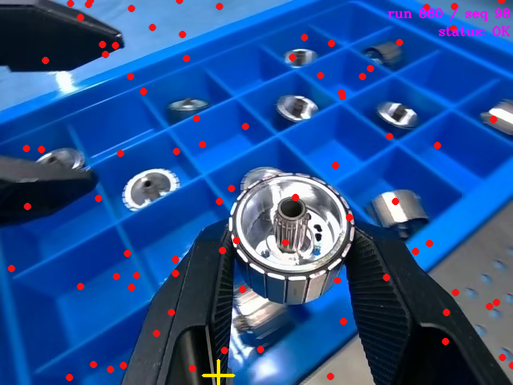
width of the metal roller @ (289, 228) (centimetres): 3
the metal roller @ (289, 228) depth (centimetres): 9
